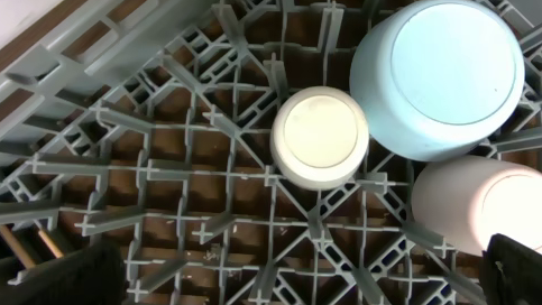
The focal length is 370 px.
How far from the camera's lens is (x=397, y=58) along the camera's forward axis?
22.4cm

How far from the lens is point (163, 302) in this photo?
317 mm

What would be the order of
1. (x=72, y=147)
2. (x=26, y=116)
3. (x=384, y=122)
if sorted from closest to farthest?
(x=384, y=122) < (x=26, y=116) < (x=72, y=147)

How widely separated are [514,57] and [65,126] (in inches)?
14.03

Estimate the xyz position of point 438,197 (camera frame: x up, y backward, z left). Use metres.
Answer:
(-0.032, -0.250, -0.118)

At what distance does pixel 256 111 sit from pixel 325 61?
7.5 cm

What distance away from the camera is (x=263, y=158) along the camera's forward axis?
31.6cm

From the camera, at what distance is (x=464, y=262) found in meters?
0.299

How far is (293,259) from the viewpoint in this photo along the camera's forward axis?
0.312 metres

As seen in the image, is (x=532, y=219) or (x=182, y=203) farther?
(x=182, y=203)

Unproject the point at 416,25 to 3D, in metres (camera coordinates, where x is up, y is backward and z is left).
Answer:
(0.082, -0.224, -0.094)

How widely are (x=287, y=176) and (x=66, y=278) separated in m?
0.171

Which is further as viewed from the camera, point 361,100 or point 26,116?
point 26,116

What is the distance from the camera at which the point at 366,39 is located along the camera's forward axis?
0.266 meters

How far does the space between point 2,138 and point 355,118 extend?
26.9 centimetres

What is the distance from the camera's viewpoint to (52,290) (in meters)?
0.074

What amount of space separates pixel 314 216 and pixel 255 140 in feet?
0.271

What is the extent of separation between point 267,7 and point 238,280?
24.1 cm

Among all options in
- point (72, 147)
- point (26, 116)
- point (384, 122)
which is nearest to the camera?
point (384, 122)

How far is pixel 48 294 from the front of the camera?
0.238 feet

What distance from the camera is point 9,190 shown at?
0.332 meters

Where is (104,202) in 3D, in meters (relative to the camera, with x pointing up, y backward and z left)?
(-0.043, -0.331, 0.145)

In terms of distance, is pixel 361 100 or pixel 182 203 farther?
pixel 182 203
